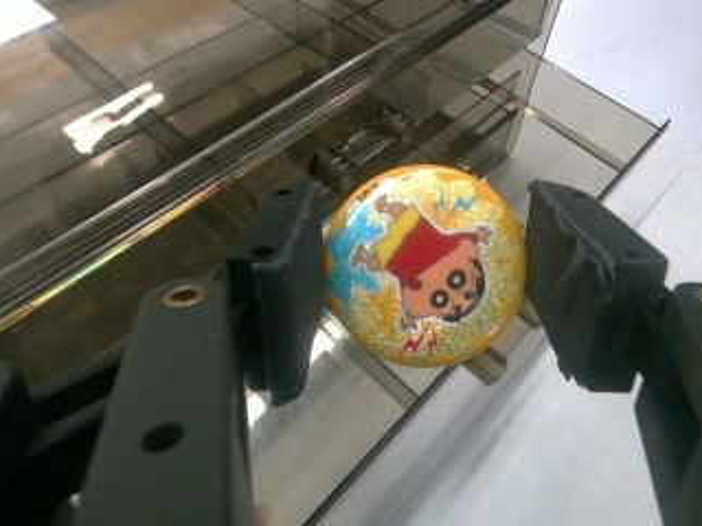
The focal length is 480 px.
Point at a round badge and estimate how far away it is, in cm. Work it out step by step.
Pixel: (422, 239)
Edges: (327, 265), (525, 265)
Apparent span = 525 - 327 = 198 px
True span ≈ 4.4 cm
Distance from the camera = focal length × true span / apparent span = 480 × 4.4 / 198 = 10.7 cm
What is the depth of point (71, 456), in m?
0.06
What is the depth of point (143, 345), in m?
0.07
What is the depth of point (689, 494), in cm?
6.3
